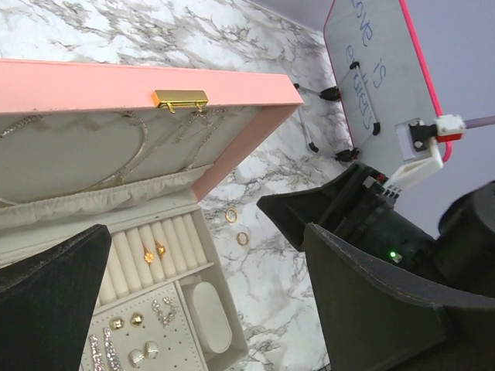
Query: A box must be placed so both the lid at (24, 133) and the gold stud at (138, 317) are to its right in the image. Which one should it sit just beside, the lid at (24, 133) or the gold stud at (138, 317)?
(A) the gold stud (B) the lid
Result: (B) the lid
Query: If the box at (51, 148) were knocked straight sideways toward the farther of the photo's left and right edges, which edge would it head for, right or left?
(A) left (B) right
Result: (B) right
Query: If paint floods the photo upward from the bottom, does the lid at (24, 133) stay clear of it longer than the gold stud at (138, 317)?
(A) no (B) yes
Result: (B) yes
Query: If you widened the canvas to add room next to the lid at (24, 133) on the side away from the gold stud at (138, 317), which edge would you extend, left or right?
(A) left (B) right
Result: (A) left
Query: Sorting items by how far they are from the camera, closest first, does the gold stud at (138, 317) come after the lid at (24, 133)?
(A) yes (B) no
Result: (A) yes
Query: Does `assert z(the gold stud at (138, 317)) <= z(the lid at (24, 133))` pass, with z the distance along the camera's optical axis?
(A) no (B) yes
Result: (A) no
